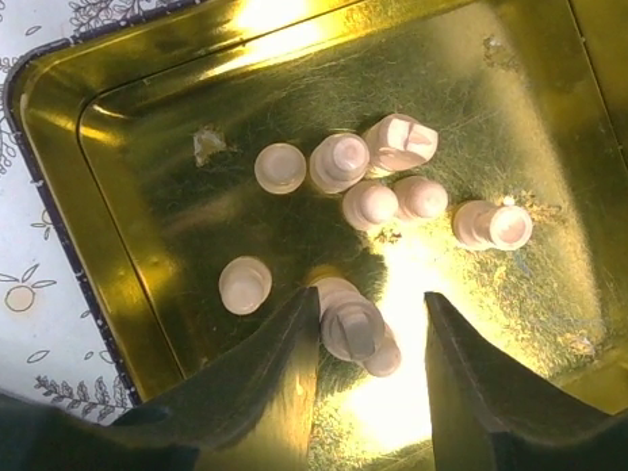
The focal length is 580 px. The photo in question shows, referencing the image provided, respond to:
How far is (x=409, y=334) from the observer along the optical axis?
19.8cm

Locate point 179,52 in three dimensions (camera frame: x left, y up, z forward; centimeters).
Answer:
(3.8, 5.2, 17.0)

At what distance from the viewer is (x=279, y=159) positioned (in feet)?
0.577

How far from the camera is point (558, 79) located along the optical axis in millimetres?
192

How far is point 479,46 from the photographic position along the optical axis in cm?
19.2

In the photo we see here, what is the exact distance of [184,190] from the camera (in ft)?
0.627

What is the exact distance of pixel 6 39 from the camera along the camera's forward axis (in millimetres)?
189

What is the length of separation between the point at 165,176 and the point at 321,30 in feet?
0.224

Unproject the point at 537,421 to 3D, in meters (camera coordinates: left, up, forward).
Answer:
(-0.027, -0.022, 0.066)

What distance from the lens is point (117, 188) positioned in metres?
0.189

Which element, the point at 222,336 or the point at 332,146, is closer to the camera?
the point at 332,146

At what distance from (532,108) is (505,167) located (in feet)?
0.074

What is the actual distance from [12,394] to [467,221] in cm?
15.5

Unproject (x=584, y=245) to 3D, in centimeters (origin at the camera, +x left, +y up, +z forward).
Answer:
(-9.6, -0.4, 19.7)

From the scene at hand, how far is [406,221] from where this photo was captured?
0.190 meters

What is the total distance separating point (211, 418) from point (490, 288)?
14.5 cm

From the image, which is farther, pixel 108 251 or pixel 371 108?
pixel 371 108

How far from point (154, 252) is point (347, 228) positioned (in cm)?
6.2

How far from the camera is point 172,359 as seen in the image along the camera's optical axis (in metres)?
0.191

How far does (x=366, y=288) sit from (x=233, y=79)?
8.1cm

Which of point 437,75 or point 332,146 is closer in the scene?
point 332,146
